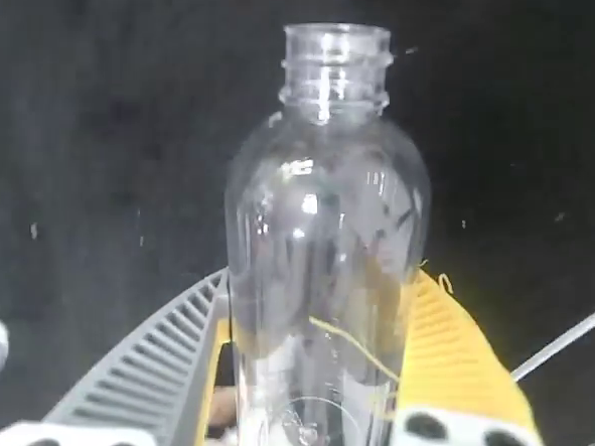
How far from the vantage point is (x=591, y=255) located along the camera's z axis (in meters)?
0.15

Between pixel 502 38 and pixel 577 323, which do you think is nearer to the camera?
pixel 502 38

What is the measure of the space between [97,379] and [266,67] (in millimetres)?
81

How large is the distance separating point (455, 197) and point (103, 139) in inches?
4.05

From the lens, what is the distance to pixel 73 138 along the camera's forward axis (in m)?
0.13

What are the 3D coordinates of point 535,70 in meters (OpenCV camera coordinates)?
(0.060, -0.039, 0.117)

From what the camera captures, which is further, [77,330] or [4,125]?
[77,330]

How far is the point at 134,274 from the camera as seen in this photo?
5.98 inches

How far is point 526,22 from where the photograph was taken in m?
0.11

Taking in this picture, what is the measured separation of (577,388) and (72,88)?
0.21 metres

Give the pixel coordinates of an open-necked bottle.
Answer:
(326, 204)

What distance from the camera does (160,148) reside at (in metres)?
0.13

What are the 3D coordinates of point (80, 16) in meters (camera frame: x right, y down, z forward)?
(-0.053, -0.050, 0.110)

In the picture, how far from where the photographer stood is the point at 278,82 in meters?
0.12

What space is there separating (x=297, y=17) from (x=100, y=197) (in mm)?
77

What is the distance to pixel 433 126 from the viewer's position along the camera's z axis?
0.13 meters

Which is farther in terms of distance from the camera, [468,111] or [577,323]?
[577,323]

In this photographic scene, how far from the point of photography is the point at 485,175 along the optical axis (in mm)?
133
